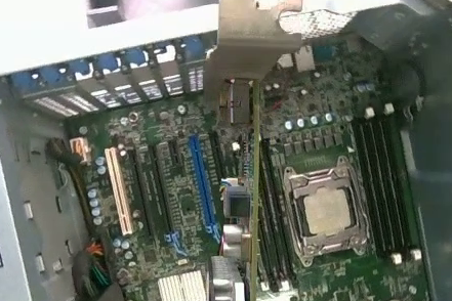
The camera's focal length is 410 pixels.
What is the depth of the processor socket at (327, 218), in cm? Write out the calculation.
True size ≈ 8.3 cm
Endpoints: (318, 170), (333, 251)
Apparent size = √((333 − 318)² + (251 − 170)²) = 82 px
Distance from the camera = focal length × true size ÷ apparent size = 410 × 8.3 ÷ 82 = 41.5 cm
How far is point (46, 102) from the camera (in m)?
0.324
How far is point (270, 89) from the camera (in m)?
0.404
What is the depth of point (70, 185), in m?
0.384
